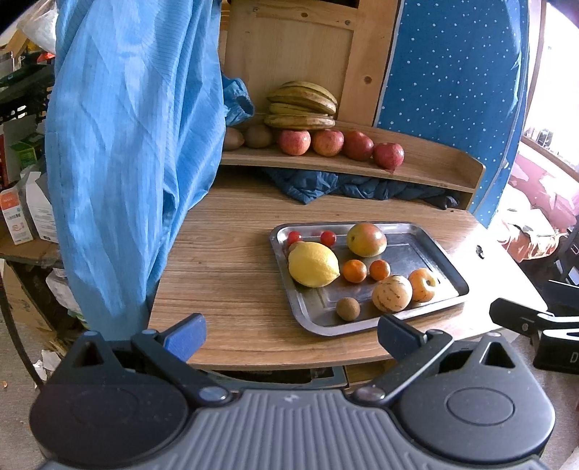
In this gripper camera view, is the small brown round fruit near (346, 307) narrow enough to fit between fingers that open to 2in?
yes
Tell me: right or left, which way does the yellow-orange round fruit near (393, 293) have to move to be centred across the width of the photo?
left
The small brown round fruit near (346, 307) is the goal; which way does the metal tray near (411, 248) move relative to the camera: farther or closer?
closer
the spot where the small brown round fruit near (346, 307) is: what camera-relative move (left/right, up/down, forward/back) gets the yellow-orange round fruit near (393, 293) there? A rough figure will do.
left: 2in, down: 1in and forward: 0in
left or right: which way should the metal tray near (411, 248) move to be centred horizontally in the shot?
left
